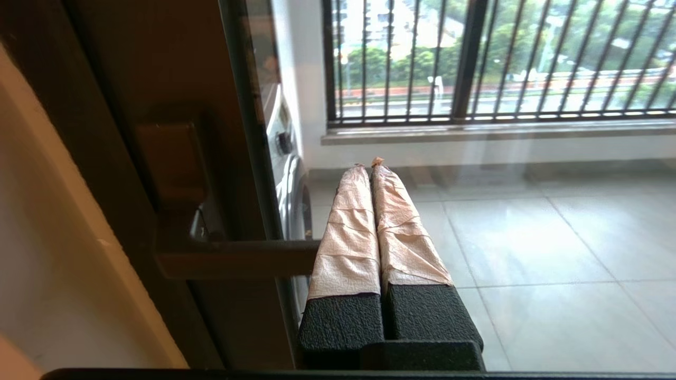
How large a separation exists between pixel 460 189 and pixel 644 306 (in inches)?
39.63

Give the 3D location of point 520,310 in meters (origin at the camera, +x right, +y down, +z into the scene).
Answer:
(0.768, 0.487, 1.436)

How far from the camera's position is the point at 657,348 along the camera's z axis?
50.72 inches

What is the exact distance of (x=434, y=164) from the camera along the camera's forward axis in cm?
230.6

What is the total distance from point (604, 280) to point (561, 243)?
257mm

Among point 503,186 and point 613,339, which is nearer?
point 613,339

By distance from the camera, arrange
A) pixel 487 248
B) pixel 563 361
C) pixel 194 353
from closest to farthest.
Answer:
pixel 194 353 < pixel 563 361 < pixel 487 248

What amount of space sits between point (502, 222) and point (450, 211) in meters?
0.280

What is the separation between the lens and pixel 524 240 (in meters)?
1.773

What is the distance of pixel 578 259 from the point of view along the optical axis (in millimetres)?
1657

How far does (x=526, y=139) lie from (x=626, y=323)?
117.5cm

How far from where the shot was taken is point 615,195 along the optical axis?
2.022 m

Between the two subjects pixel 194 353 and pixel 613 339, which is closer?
pixel 194 353

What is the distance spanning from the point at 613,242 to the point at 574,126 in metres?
0.822

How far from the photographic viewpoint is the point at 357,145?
2235mm

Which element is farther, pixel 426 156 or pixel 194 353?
pixel 426 156

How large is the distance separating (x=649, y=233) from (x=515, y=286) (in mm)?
897

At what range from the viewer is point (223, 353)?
352 millimetres

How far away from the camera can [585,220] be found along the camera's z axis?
6.149ft

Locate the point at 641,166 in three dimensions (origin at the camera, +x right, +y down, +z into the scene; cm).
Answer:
(197.0, -18.7, 220.3)

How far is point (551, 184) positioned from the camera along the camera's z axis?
212.4cm

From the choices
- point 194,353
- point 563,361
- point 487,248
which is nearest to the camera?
point 194,353

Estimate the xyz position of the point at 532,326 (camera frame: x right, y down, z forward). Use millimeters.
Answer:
(781, 531, 1370)
